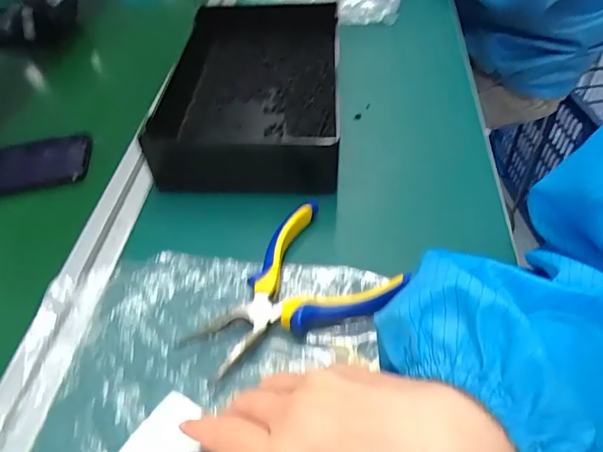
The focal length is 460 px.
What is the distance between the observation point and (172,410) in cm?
27.0

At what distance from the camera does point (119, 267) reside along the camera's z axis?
0.340m

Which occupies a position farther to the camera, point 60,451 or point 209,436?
point 60,451

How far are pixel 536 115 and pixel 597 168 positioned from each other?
718mm

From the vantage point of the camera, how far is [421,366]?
0.684 ft

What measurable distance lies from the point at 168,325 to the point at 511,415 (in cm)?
21.5

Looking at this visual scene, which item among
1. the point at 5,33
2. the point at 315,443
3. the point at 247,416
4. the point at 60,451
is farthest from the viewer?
the point at 5,33

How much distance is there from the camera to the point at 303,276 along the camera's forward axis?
1.101ft

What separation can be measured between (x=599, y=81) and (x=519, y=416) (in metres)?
1.447

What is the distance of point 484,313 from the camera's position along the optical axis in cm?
19.5

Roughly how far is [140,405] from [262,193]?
0.629 ft

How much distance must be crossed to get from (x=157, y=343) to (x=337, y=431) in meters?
0.161

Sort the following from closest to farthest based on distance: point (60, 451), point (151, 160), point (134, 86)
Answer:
point (60, 451), point (151, 160), point (134, 86)

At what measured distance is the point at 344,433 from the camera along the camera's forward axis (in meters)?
0.184

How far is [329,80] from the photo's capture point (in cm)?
46.7

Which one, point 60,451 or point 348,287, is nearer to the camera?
point 60,451

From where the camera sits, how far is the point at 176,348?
295 millimetres

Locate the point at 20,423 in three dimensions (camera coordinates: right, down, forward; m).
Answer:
(-0.167, 0.117, 0.268)

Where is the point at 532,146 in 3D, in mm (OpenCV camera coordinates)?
(587, -202, 1195)

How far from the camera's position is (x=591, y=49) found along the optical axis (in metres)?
0.793

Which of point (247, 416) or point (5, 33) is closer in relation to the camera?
point (247, 416)

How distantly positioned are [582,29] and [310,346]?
2.443ft

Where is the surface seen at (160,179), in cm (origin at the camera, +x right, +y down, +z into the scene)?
(-11.9, -3.9, 38.9)
